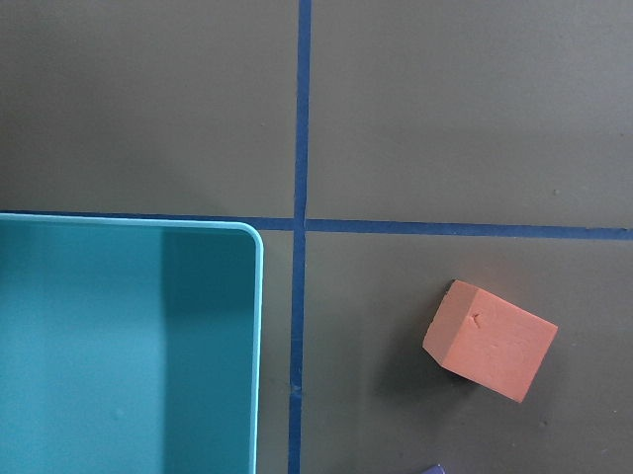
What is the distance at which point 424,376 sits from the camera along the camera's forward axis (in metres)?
0.377

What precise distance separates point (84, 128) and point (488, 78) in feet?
1.055

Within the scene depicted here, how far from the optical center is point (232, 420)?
37.1cm

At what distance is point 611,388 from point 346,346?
225 millimetres

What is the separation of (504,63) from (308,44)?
158mm

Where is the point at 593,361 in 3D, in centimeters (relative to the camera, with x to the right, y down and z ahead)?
(23.0, 10.2, 38.1)

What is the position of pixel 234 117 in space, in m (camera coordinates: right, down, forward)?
(-0.065, -0.097, 0.363)

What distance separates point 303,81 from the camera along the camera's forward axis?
14.30 inches

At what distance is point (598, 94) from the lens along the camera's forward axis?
0.370 meters

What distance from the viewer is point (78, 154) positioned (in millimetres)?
361

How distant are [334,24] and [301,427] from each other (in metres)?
0.325

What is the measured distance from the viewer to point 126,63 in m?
0.359

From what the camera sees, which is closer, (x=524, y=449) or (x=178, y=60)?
(x=178, y=60)

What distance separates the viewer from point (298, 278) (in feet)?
1.216

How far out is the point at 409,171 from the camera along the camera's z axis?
0.369 meters

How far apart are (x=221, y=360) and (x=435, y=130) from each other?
0.252 metres

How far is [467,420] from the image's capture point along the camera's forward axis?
38.0 centimetres

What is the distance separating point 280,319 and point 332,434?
0.105 meters

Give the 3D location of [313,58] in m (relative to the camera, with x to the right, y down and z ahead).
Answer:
(-0.003, -0.143, 0.363)
